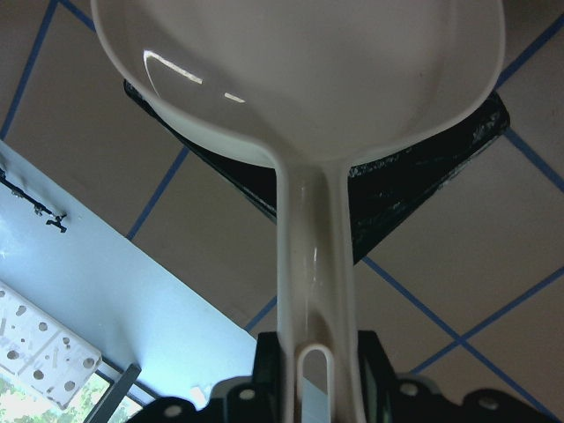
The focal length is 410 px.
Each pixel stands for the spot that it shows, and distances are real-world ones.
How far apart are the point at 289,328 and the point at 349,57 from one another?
6.92 inches

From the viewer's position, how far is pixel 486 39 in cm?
23.0

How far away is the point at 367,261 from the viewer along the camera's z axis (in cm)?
57.7

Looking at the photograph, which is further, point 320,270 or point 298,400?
point 320,270

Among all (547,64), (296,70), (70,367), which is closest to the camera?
(296,70)

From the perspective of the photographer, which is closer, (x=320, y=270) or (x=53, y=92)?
(x=320, y=270)

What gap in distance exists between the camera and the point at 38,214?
165.9 cm

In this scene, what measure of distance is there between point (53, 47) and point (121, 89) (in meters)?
0.10

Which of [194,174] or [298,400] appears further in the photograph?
[194,174]

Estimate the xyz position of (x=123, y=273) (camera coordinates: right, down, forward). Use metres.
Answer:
(-0.666, 0.251, 1.696)

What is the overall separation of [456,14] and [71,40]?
0.49 m

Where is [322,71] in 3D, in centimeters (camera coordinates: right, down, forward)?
(2.4, -8.7, 25.2)

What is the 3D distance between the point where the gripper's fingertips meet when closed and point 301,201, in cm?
6.3

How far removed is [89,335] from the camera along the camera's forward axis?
1.89 meters

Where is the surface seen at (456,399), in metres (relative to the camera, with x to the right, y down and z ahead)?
(0.270, 0.294, 0.642)

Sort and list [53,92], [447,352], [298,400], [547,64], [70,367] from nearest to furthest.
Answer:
[298,400]
[547,64]
[53,92]
[447,352]
[70,367]

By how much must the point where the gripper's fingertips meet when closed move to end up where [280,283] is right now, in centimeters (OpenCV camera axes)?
(-1.4, -2.9, 0.2)

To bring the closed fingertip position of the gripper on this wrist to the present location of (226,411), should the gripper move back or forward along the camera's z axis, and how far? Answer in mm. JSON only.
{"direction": "back", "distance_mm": 52}

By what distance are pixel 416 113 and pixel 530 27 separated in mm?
284

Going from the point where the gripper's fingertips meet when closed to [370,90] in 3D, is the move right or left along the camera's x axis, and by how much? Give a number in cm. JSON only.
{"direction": "right", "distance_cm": 4.1}

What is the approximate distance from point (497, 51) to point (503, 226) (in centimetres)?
35.5

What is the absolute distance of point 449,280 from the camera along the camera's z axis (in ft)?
1.85

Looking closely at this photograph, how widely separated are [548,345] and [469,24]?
51.7 cm

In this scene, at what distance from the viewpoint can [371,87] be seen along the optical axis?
25.4cm

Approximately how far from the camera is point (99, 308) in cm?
181.0

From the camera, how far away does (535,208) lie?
49.9 centimetres

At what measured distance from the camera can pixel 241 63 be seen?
9.72 inches
